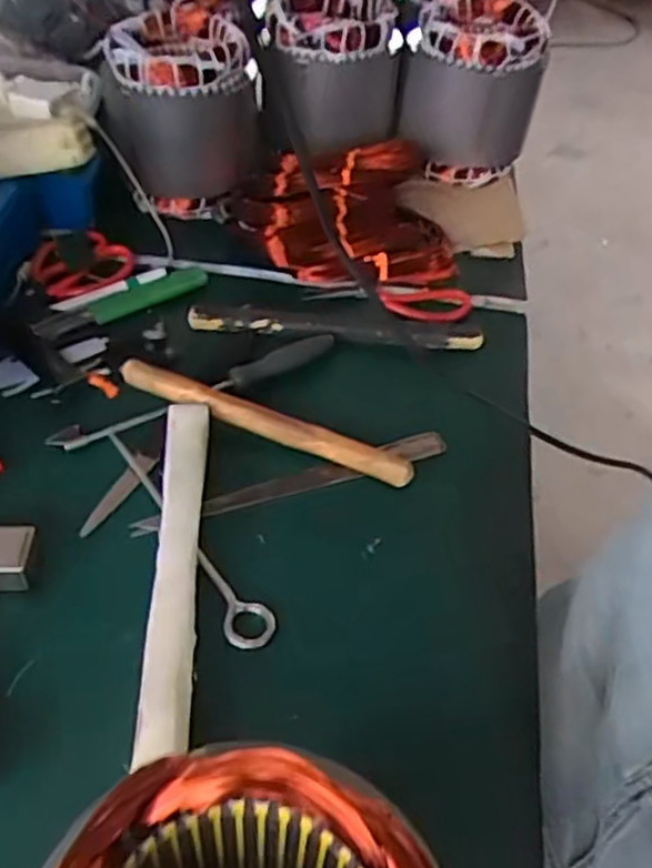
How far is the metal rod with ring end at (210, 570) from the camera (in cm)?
56.1
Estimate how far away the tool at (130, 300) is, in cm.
71.7
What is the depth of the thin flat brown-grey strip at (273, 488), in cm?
59.1
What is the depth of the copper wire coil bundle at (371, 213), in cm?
78.1
